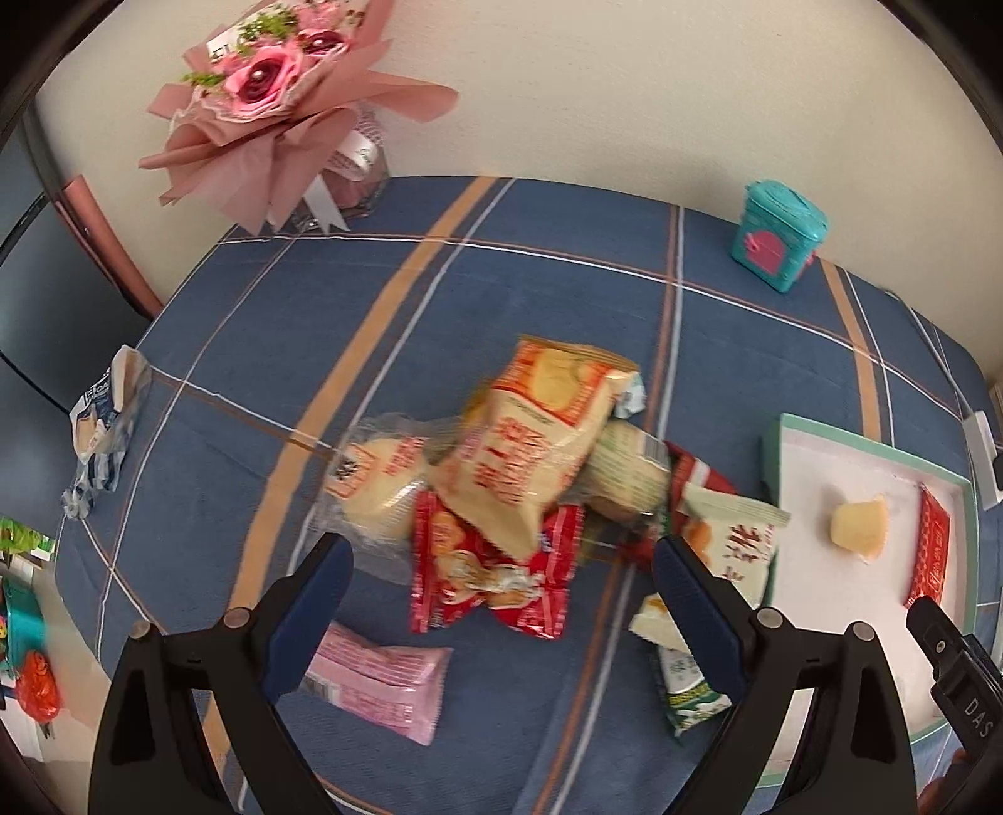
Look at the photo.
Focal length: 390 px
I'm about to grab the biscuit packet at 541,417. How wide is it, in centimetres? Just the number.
5.4

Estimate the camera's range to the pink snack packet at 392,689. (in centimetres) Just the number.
15.0

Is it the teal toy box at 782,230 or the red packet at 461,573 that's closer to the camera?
red packet

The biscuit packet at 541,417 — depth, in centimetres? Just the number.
16.5

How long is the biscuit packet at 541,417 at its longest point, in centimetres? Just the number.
9.9

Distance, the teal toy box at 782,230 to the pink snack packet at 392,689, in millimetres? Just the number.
435

